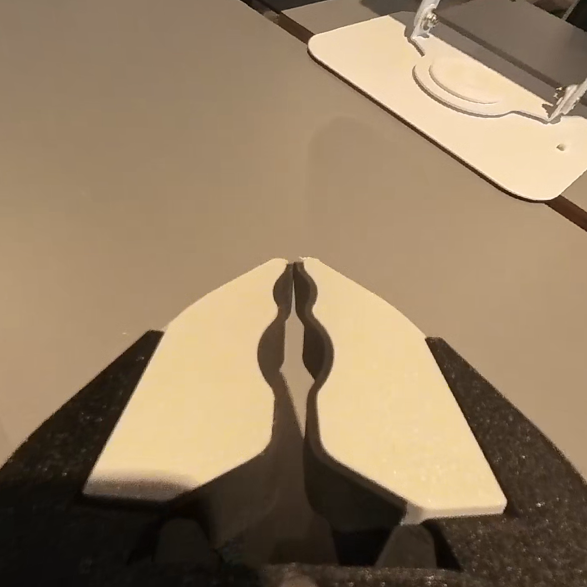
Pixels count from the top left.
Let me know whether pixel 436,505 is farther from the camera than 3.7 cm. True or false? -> true
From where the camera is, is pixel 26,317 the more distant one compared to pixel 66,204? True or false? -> false
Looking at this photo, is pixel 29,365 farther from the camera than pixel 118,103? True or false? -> false
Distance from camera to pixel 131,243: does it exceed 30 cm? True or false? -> false
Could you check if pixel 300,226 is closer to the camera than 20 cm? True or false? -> false
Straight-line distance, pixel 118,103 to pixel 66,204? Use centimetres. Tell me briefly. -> 9.1 cm
